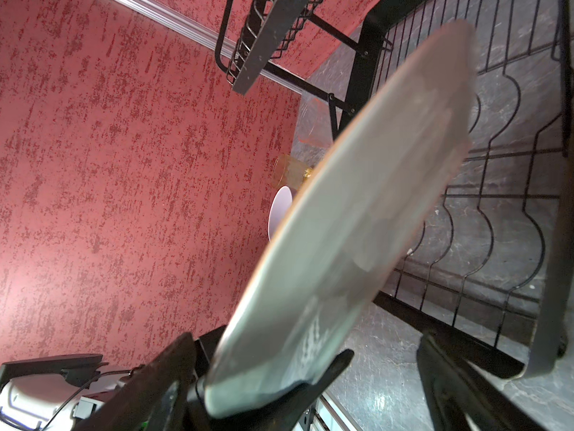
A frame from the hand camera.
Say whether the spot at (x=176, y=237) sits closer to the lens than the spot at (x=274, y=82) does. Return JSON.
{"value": true}

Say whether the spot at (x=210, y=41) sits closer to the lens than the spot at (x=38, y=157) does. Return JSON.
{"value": false}

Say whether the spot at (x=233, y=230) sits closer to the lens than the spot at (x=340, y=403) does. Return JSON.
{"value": false}

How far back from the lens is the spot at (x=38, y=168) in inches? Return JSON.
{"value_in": 24.0}

